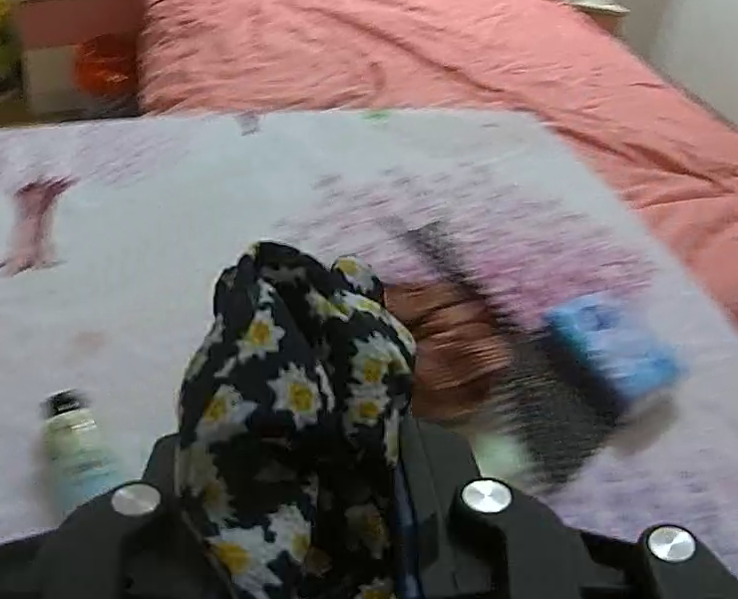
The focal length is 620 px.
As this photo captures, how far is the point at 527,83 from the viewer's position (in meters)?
1.35

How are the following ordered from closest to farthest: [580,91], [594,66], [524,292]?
[524,292]
[580,91]
[594,66]

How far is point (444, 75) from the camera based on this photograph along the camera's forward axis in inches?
51.33

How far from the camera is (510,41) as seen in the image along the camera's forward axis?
5.163ft

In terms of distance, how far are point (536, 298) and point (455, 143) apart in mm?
185

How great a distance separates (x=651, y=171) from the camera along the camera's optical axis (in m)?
1.10

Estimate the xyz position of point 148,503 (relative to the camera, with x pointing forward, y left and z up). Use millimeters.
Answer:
(76, 29, -28)

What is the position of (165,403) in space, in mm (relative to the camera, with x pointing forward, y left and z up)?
(261, 90, -48)

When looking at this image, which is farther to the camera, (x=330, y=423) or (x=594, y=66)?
(x=594, y=66)

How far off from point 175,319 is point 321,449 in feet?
0.77

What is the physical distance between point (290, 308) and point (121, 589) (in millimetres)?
47

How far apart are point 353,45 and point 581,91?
564 mm

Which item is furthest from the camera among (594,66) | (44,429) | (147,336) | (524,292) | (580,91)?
(594,66)

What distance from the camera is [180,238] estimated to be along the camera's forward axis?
1.133 ft

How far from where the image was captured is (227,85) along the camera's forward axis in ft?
3.64

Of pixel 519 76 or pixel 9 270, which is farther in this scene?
pixel 519 76

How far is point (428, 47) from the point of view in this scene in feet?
4.66

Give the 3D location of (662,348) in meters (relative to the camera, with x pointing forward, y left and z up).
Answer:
(0.307, -0.160, -0.029)

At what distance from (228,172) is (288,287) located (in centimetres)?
33.6

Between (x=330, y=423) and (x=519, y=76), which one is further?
(x=519, y=76)

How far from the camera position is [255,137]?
0.45 meters

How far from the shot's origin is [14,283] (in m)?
0.29

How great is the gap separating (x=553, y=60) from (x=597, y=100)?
23.9 cm
